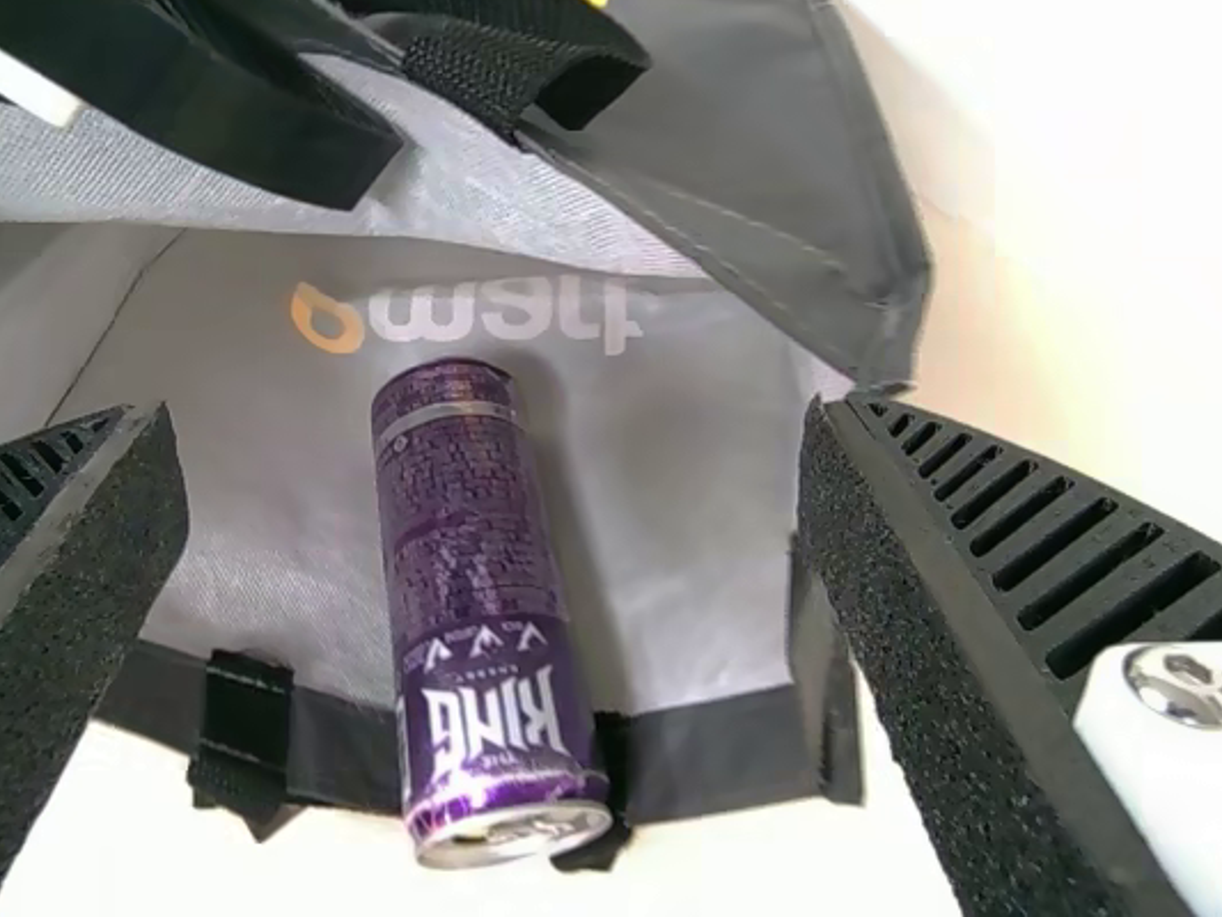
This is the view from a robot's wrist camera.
the can measured length: 0.16 metres
the can width estimate: 0.05 metres
sensor-to-can distance: 0.24 metres
